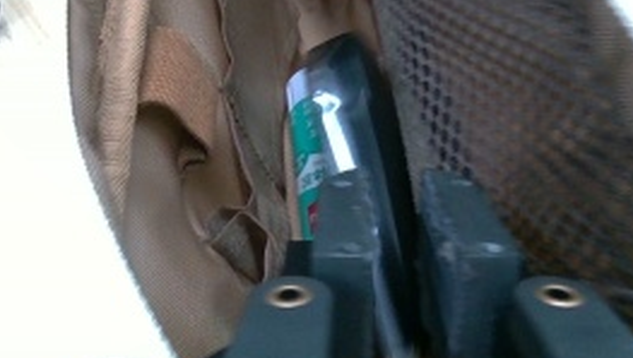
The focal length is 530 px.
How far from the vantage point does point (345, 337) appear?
0.246 ft

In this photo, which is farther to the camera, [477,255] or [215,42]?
[215,42]

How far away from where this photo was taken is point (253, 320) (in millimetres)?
65

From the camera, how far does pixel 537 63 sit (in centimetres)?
10.3

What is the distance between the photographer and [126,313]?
0.583 ft

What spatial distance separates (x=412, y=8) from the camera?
0.140 meters

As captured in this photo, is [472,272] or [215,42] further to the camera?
[215,42]

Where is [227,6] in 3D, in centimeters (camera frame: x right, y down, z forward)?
(-2.6, -5.1, 15.7)

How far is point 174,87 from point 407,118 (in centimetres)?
5.6

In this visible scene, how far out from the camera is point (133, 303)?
179mm

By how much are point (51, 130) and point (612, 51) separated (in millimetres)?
229

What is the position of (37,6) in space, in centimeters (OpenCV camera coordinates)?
(-15.2, -9.5, 29.5)

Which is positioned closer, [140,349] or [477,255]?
[477,255]

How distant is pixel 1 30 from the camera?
288mm

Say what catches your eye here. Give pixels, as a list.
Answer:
- pen (335, 140)

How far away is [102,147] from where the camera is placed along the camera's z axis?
0.257ft

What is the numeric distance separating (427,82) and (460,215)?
0.174 ft

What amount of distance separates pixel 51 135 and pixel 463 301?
0.699 feet
